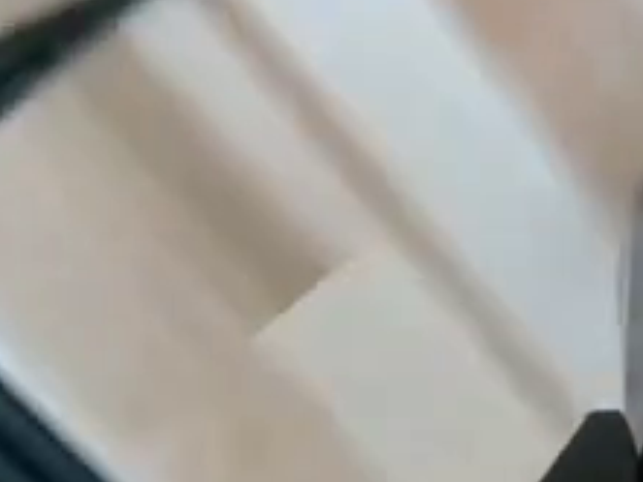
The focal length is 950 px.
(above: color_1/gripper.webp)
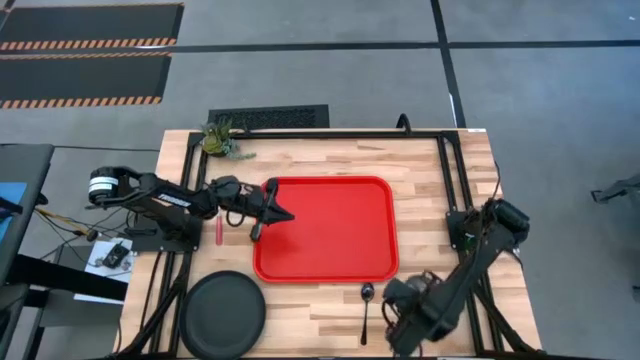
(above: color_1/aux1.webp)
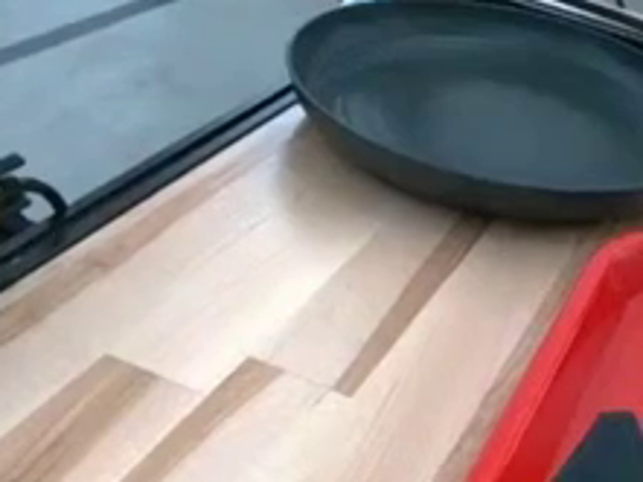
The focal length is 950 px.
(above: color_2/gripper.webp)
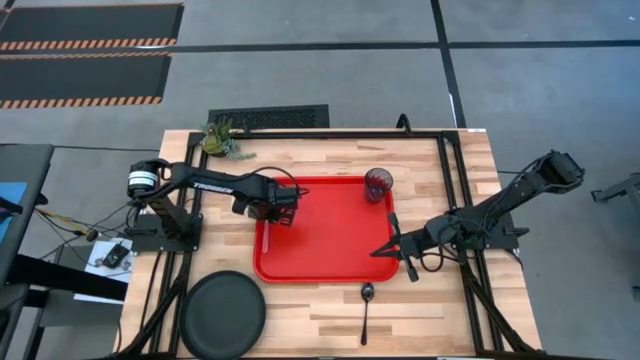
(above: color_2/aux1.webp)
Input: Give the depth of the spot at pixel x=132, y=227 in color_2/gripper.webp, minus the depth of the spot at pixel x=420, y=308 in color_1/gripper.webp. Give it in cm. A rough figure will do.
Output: 21
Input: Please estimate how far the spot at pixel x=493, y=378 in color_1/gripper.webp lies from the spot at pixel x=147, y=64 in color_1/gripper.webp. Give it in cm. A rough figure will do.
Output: 11
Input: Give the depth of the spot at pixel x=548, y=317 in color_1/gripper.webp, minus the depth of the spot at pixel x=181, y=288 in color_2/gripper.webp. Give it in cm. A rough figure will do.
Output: -18
